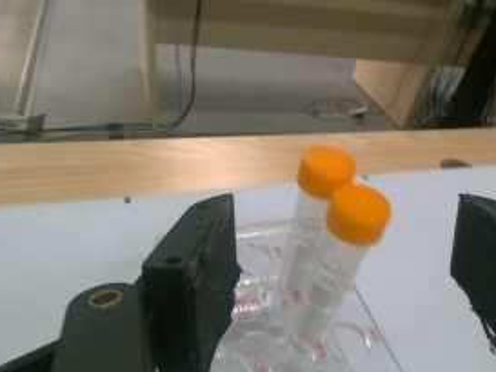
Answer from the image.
Operator: the depth at the orange cap located at (360, 207)?
Robot: It's roughly 5.1 inches from the lens.
Operator: How wide must the gripper open to fit around the orange cap located at (360, 207)?
Robot: My estimate is 0.7 inches.
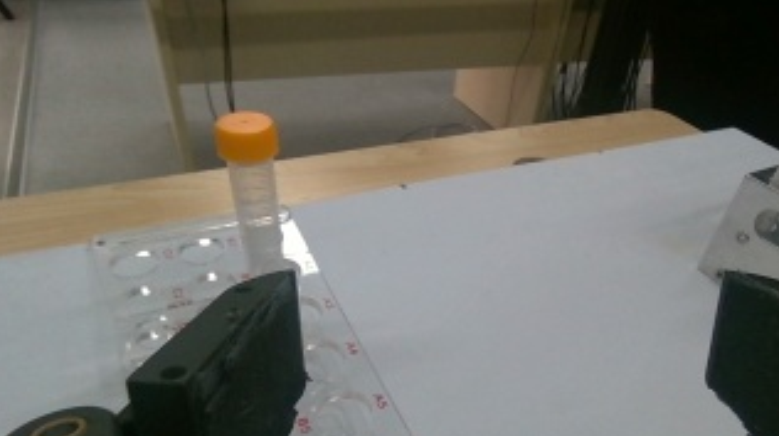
Operator: the depth at the orange cap located at (245, 129)?
Robot: It's roughly 7.2 inches from the lens.
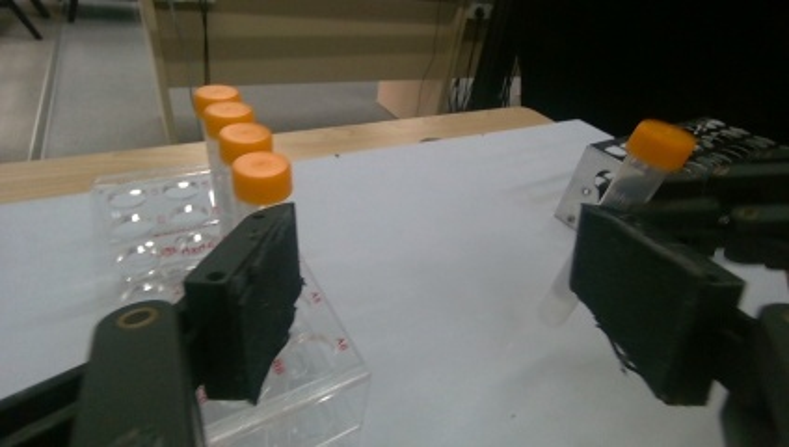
Operator: the depth at the orange cap located at (661, 144)?
Robot: It's roughly 5.9 inches from the lens.
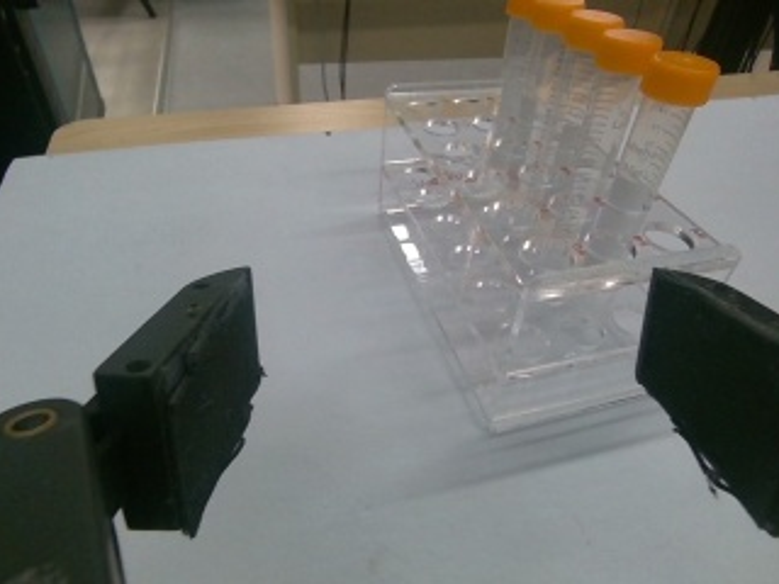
Operator: the depth at the orange cap located at (682, 74)?
Robot: It's roughly 6.3 inches from the lens.
